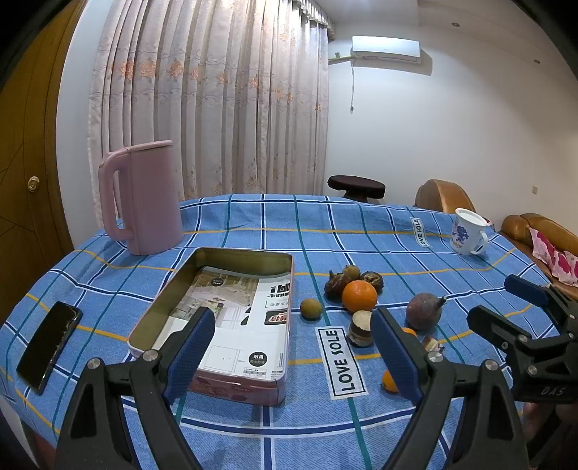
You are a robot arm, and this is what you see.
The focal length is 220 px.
- What's the z-distance of pixel (402, 286) from the camera?
(A) 20.5 centimetres
(B) 12.9 centimetres
(C) 32.6 centimetres
- C
- Which is nearer to us in this shot, pixel (149, 345) or pixel (290, 238)?
(A) pixel (149, 345)
(B) pixel (290, 238)
- A
- Say whether pixel (207, 128) is located less than 250 centimetres from the camera that shot this.
(A) No
(B) Yes
- B
- what depth is pixel (361, 110) at
(A) 385.2 centimetres
(B) 676.9 centimetres
(C) 219.1 centimetres
- C
- Calculate the distance from pixel (402, 286) to pixel (290, 238).
(A) 13.3 centimetres
(B) 24.1 centimetres
- B
